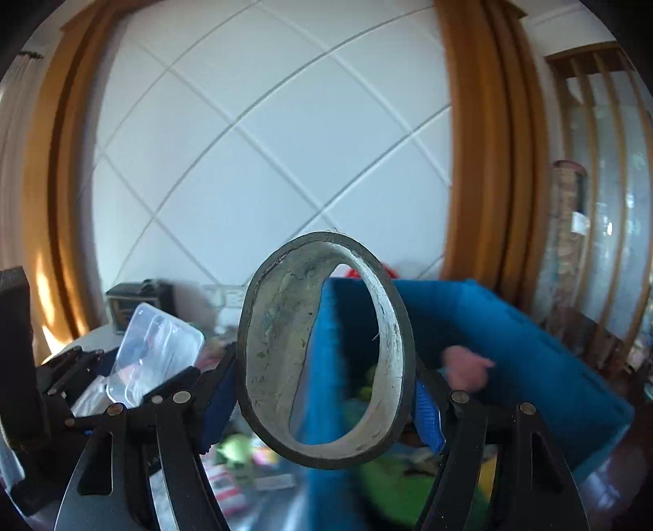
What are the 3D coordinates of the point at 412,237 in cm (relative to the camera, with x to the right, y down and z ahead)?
(28.1, -12.2, 77.5)

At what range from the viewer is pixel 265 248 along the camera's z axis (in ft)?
2.753

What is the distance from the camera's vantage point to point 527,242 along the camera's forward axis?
0.611m

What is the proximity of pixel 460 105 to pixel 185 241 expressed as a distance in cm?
103.6

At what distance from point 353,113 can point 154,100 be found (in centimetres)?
77.5

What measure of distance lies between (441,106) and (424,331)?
0.722 metres

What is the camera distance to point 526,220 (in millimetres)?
589

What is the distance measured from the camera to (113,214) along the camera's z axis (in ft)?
2.385

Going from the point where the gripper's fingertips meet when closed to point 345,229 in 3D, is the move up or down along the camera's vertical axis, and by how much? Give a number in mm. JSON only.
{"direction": "up", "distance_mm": 185}

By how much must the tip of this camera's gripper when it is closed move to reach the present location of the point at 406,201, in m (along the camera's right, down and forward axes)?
(0.256, -0.271, 0.616)

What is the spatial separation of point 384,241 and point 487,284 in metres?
0.373

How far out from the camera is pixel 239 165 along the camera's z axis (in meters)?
0.745

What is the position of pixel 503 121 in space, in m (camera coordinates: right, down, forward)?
(0.556, -0.482, 0.525)

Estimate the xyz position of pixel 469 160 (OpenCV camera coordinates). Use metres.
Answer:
(0.439, -0.349, 0.618)

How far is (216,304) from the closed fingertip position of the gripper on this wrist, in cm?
86.3

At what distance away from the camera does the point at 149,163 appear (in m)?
0.700

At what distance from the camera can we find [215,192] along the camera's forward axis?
2.510 feet

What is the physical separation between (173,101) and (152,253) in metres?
0.591

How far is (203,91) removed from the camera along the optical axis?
640mm

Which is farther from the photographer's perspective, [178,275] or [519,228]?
[178,275]

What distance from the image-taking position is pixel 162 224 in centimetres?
77.4

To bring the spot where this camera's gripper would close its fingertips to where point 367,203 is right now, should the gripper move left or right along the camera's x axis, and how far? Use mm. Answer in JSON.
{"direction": "right", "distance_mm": 135}

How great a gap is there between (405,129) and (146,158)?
0.932 m
